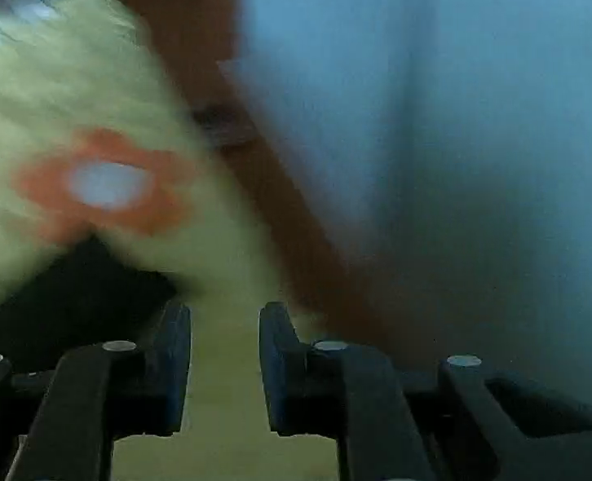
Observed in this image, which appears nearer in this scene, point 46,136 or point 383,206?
point 46,136

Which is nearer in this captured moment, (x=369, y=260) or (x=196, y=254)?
(x=196, y=254)

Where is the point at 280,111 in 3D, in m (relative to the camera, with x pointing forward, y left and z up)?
(1.251, 0.032, 0.268)

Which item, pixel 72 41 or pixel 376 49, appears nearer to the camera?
pixel 72 41

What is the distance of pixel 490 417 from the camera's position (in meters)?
0.07

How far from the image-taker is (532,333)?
55.9 centimetres

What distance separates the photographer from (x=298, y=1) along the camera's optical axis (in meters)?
1.01

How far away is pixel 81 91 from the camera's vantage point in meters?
0.38

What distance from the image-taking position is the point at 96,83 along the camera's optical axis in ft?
1.30

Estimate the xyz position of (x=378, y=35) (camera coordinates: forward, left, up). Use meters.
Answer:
(0.750, -0.110, 0.261)

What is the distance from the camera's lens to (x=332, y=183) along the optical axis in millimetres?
1024

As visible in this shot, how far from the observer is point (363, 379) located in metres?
0.09

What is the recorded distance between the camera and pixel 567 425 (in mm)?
73

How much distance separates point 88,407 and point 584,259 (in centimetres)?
47.9

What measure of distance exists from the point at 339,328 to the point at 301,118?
1.393 feet

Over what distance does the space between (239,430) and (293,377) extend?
0.12 meters

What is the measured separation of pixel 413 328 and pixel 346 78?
37.3 centimetres
